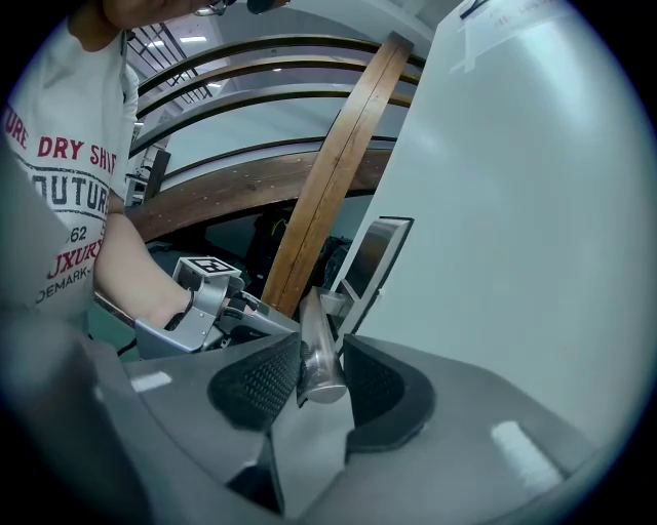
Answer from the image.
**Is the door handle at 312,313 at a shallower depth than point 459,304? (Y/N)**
N.

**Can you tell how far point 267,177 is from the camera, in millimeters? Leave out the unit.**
615

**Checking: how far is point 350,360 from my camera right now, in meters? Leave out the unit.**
0.094

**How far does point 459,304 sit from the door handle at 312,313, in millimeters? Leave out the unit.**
117

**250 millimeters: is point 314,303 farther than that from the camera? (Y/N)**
N.

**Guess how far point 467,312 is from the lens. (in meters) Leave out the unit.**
0.077

